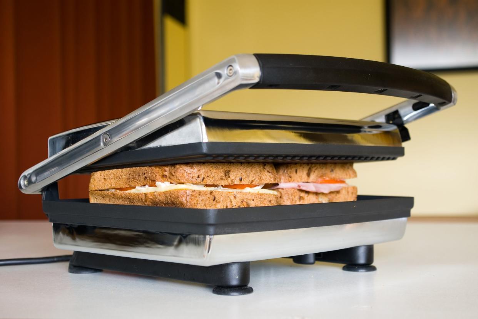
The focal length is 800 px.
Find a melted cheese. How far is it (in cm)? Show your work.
Position in the image: (193, 187)
Edge pixels: (108, 188), (276, 192)
Size in the image = √((276 − 108)² + (192 − 188)²) = 168 px
Real size ≈ 13.2 cm
Distance from the camera = focal length × real size ÷ size in the image = 800 × 13.2 ÷ 168 = 62.9 cm
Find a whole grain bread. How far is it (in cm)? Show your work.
Position in the image: (185, 174)
Edge pixels: (91, 178), (274, 172)
Size in the image = √((274 − 91)² + (178 − 172)²) = 183 px
Real size ≈ 14.7 cm
Distance from the camera = focal length × real size ÷ size in the image = 800 × 14.7 ÷ 183 = 64.3 cm
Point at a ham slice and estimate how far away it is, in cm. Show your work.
Position in the image: (312, 186)
Edge pixels: (271, 187), (346, 185)
Size in the image = √((346 − 271)² + (187 − 185)²) = 75 px
Real size ≈ 6.7 cm
Distance from the camera = focal length × real size ÷ size in the image = 800 × 6.7 ÷ 75 = 71.5 cm
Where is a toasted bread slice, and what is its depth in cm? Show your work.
Position in the image: (187, 198)
Edge pixels: (89, 196), (277, 199)
Size in the image = √((277 − 89)² + (199 − 196)²) = 188 px
Real size ≈ 14.7 cm
Distance from the camera = focal length × real size ÷ size in the image = 800 × 14.7 ÷ 188 = 62.6 cm
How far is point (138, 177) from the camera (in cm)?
64.4
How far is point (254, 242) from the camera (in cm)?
59.4
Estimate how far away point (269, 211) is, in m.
0.597
